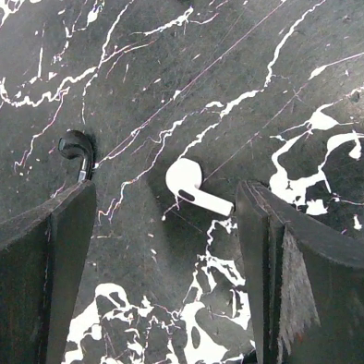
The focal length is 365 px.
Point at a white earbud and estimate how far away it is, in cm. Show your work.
Pixel: (197, 187)
Edges: (173, 164), (213, 212)
Apparent size = √((213 − 173)² + (212 − 164)²) = 62 px
True size ≈ 2.7 cm
Depth = focal length × true size / apparent size = 365 × 2.7 / 62 = 15.9 cm
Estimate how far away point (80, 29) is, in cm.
19.9
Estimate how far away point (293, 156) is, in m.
0.147
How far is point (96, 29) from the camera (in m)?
0.194
